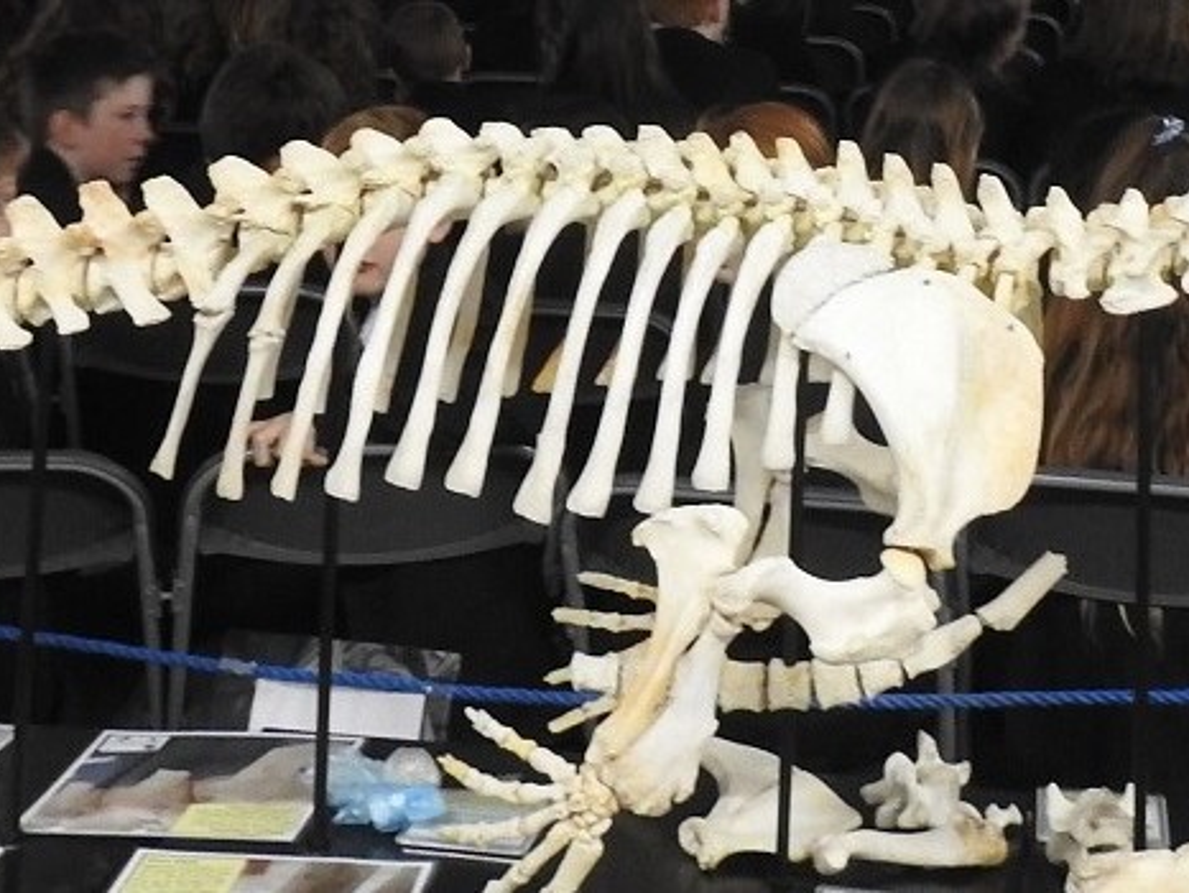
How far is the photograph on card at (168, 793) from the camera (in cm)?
330.3
